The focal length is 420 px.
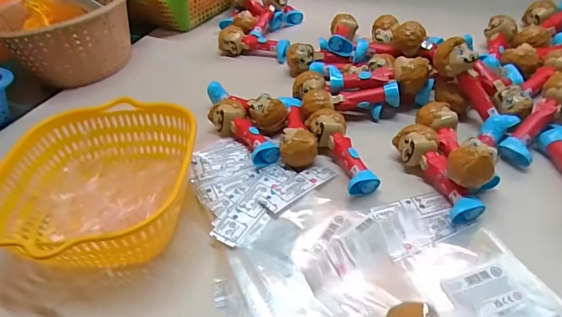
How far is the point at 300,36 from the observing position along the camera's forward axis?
2.604 ft

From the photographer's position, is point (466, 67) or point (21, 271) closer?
point (21, 271)

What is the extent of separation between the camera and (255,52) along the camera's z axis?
72.2 centimetres

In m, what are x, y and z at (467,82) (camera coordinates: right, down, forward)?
(0.224, -0.091, 0.502)

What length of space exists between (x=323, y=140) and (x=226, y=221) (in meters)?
0.153

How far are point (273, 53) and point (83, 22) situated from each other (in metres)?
0.297

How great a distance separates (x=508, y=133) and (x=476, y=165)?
0.425 feet

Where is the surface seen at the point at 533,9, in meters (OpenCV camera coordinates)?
(0.406, -0.239, 0.674)

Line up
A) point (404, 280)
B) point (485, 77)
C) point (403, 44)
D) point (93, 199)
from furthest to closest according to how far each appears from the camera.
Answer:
point (403, 44) > point (485, 77) > point (93, 199) > point (404, 280)

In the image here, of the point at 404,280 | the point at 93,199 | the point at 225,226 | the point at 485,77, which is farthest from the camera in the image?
the point at 485,77

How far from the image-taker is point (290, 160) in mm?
474

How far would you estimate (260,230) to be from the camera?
1.380 feet

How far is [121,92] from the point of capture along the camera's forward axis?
736 millimetres

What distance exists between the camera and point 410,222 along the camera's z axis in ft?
1.378

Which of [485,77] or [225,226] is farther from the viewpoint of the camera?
[485,77]

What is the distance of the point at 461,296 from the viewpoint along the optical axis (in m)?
0.357

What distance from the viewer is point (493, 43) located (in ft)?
2.074

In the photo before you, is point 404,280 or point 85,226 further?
point 85,226

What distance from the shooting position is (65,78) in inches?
26.68

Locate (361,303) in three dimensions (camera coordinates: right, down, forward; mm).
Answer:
(69, 123, 356)

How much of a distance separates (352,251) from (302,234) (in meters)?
0.051

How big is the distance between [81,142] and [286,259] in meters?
0.291

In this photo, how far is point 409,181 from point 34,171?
414 mm
